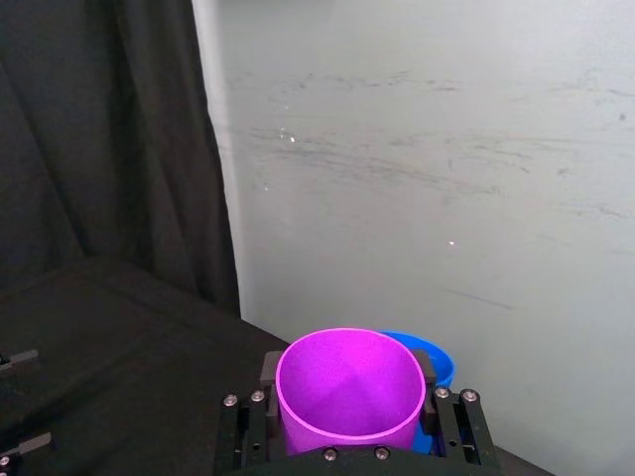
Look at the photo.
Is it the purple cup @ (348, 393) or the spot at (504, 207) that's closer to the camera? The purple cup @ (348, 393) is in front.
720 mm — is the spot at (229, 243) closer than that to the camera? No
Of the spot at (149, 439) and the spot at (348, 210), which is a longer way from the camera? The spot at (348, 210) is deeper.
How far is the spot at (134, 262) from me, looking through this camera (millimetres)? Approximately 821 mm.
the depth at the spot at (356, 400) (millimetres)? About 166 mm from the camera.
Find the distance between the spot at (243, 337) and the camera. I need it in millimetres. 516 mm, roughly.
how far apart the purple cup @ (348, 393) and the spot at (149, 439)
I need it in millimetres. Somewhere around 312 mm.
